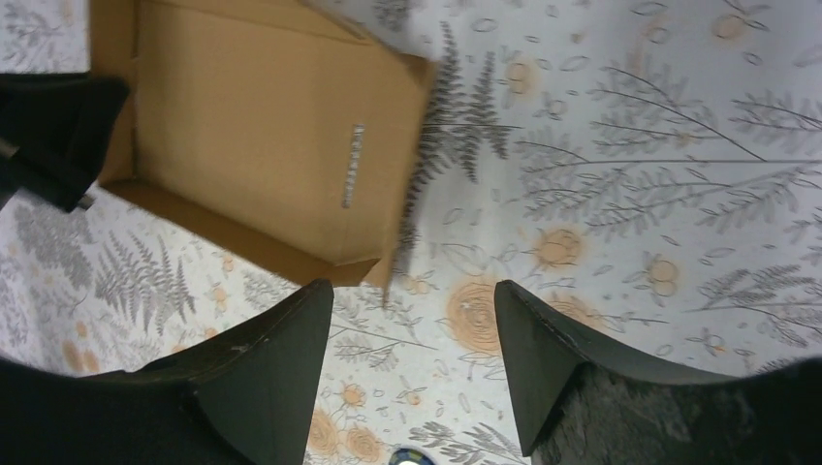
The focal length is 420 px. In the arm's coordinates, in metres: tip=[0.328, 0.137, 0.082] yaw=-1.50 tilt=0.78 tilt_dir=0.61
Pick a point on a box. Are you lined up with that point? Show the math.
Box: at (264, 149)
Where the gripper would land if lowered straight down: (483, 241)
Error right in the picture ≈ -0.147 m
Error up in the picture ≈ 0.047 m
Picture right, in the arm's axes = (cos(yaw), sin(yaw)) = (cos(-1.50), sin(-1.50)) = (0.071, -0.997)
Picture up, in the arm's axes = (-sin(yaw), cos(yaw)) = (0.997, 0.071)
Move = error right × picture right + error up × picture up = -0.147 × (0.071, -0.997) + 0.047 × (0.997, 0.071) = (0.036, 0.150) m
New position = tip + move = (0.328, 0.137) + (0.036, 0.150) = (0.364, 0.287) m
Length of the move = √(0.036² + 0.150²) = 0.154 m
Lined up (within 0.02 m)? 0.154 ≥ 0.02, so no
